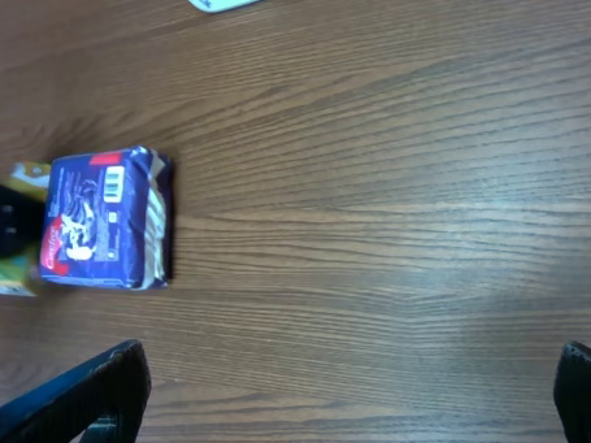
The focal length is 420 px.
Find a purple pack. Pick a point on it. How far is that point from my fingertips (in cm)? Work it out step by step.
Where the fingertips would meet: pixel (348, 364), depth ≈ 9.5 cm
Purple pack: pixel (107, 243), depth ≈ 38.5 cm
Ahead = object depth − fingertip depth = 38.5 − 9.5 = 29.0 cm
Right of the fingertips ≈ -22.3 cm
Down from the fingertips ≈ -0.4 cm
Distance = √(ahead² + right² + down²) = √(29.0² + (-22.3)² + (-0.4)²) = 36.6 cm
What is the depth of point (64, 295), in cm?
47.4
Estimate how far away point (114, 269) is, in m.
0.381
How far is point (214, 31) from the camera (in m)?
0.439
